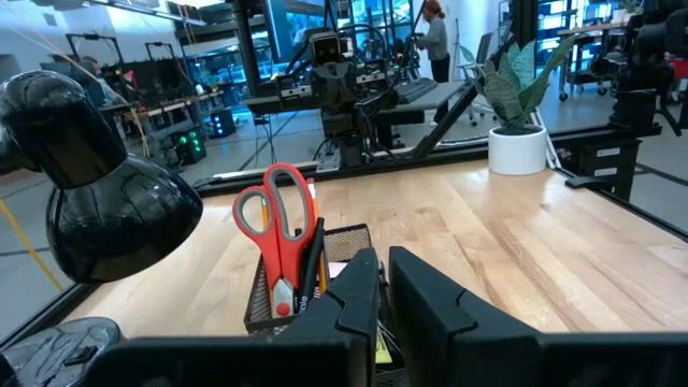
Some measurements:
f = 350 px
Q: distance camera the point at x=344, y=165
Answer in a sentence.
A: The z-distance from the camera to the point at x=344, y=165 is 76.9 cm.
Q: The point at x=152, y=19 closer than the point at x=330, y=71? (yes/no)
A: no
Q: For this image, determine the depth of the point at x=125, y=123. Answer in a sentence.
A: Looking through the camera, the point at x=125, y=123 is about 374.5 cm away.
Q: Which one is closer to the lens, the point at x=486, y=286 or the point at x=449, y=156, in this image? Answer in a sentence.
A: Weighing the point at x=486, y=286 against the point at x=449, y=156 for camera distance, the nearer is the point at x=486, y=286.
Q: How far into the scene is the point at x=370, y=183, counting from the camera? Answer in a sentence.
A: The image puts the point at x=370, y=183 at a depth of 69.4 cm.
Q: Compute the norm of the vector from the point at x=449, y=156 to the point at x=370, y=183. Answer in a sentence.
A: A straight line from the point at x=449, y=156 to the point at x=370, y=183 would be 18.3 cm long.
